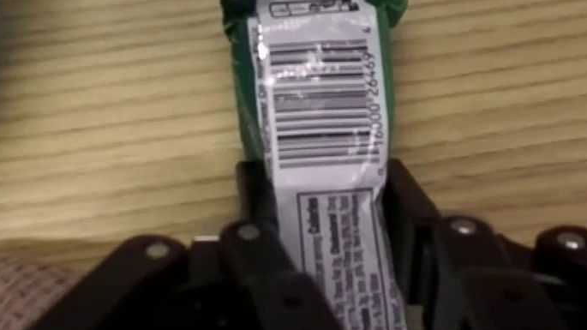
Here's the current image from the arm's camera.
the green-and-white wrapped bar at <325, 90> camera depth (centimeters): 15.9
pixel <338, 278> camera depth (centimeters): 15.7
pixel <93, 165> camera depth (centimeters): 17.7
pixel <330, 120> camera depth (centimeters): 15.9
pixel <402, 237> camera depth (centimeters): 15.1
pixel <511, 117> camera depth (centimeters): 19.0
